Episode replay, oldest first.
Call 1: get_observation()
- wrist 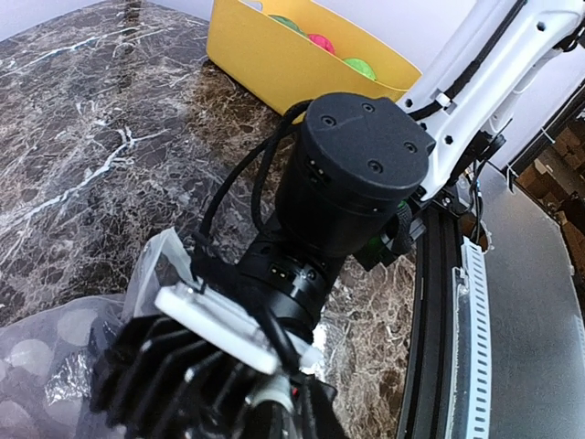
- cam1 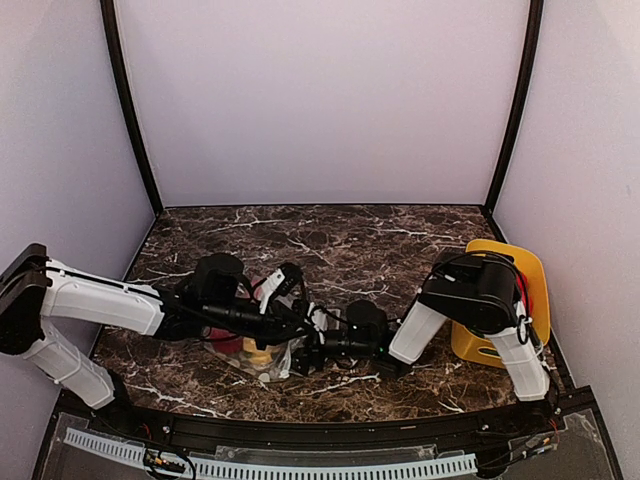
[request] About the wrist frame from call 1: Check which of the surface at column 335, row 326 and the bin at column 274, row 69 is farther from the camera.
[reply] the bin at column 274, row 69
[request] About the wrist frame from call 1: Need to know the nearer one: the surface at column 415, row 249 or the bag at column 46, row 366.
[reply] the bag at column 46, row 366
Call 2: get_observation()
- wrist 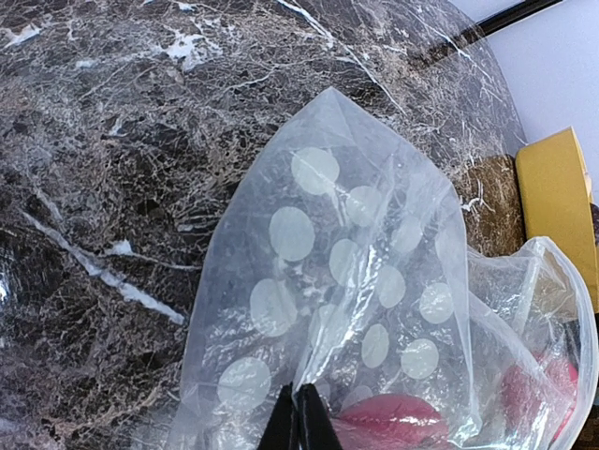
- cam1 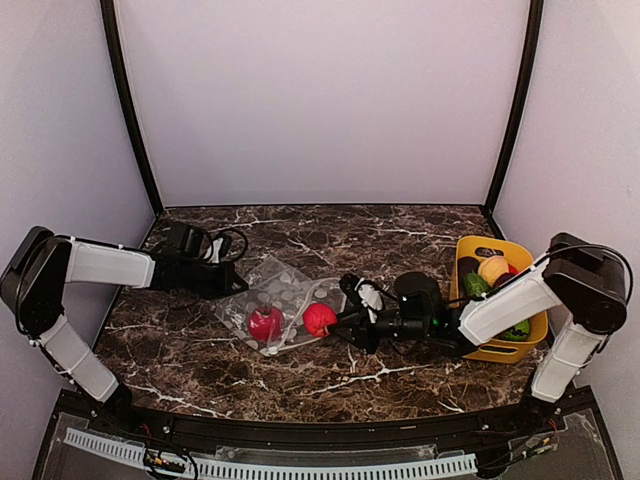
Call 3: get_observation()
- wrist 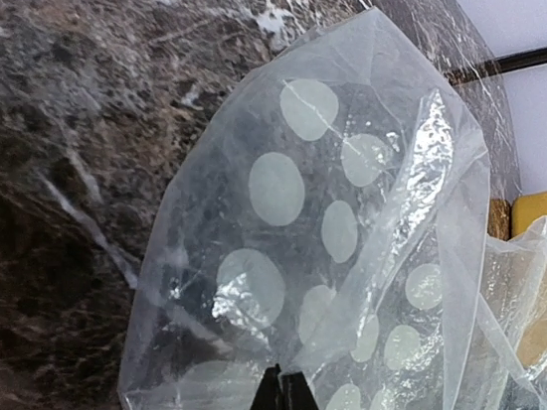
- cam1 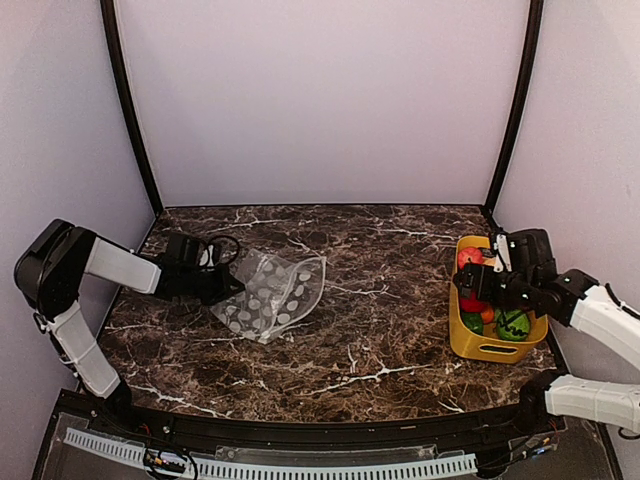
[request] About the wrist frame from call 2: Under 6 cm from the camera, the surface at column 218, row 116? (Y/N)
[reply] N
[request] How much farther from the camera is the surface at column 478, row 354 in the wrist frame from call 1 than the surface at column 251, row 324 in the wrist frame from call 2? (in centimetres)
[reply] 14 cm
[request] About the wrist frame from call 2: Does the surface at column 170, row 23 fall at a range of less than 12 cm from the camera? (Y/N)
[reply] N
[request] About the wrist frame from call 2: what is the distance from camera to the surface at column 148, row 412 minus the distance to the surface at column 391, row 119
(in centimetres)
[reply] -13 cm
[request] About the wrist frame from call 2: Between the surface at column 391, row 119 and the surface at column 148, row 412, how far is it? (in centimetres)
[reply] 26 cm
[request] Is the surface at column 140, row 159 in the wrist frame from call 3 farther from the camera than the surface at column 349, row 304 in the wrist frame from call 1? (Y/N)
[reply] N
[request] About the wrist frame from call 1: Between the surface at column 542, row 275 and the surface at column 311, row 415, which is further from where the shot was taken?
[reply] the surface at column 542, row 275
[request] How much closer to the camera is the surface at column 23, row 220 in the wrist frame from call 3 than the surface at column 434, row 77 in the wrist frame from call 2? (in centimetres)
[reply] 24 cm
